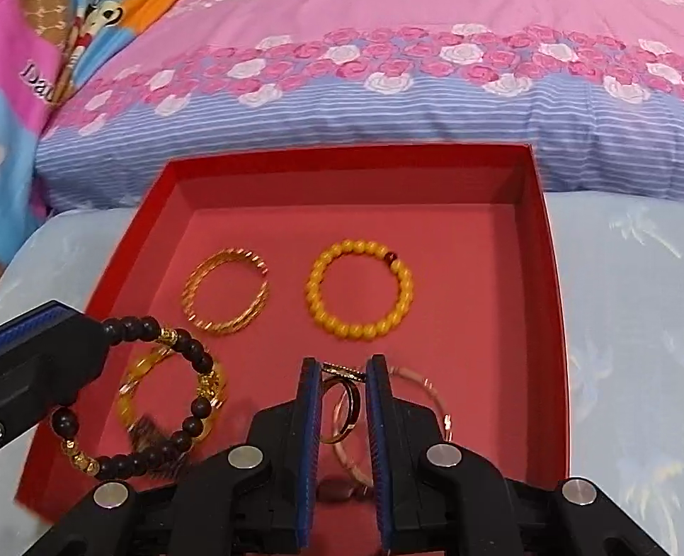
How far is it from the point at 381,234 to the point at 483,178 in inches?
2.84

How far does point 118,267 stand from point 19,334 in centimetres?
17.3

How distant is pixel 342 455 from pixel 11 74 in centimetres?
50.8

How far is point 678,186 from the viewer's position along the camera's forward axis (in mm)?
250

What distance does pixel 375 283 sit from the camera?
0.249 meters

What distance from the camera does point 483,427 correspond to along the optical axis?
0.189m

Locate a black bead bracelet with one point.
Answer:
[158, 397]

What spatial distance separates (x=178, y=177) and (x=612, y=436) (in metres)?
0.311

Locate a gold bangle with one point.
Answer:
(226, 302)

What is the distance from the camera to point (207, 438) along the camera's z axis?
21.2cm

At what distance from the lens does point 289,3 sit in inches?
18.42

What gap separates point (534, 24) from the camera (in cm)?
34.8

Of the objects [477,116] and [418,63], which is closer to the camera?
[477,116]

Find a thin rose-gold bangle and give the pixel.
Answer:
[343,404]

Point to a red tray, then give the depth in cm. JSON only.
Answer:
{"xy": [484, 284], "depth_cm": 23.5}

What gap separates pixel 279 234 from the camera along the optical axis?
28.7cm

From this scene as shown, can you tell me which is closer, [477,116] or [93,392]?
[93,392]

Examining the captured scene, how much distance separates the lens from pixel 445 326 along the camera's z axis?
225 millimetres

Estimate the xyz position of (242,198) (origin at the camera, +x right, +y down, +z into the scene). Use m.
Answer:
(-0.070, -0.056, 0.302)

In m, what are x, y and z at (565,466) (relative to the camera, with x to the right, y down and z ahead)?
(0.077, 0.066, 0.128)

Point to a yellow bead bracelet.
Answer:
(359, 290)

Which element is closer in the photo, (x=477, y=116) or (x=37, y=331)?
(x=37, y=331)
